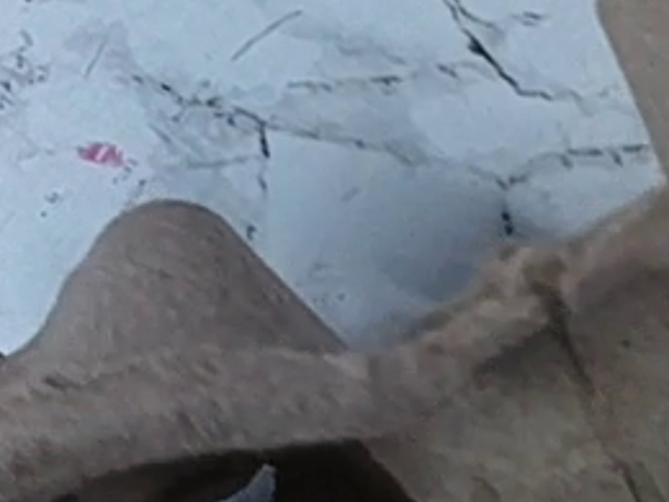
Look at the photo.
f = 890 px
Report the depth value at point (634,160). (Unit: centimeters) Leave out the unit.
13.3
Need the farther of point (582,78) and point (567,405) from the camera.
point (582,78)
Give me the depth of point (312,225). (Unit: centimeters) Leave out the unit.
14.2
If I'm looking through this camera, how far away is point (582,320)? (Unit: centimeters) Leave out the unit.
7.6
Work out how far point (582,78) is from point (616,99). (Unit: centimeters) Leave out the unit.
0.6
